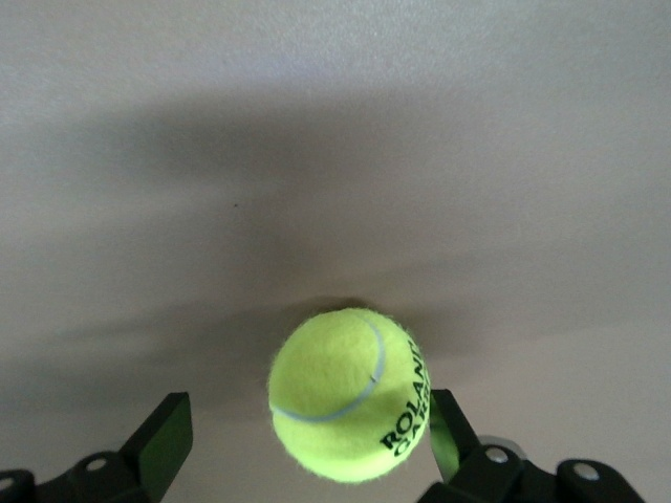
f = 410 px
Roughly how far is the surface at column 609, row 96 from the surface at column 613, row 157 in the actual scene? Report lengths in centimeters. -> approximately 2.5 cm
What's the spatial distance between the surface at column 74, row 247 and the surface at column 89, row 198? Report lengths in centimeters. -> approximately 2.6 cm
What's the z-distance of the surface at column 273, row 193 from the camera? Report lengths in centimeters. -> approximately 17.1 cm
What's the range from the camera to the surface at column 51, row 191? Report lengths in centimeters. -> approximately 17.0 cm
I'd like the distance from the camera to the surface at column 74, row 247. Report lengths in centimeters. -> approximately 18.1 cm
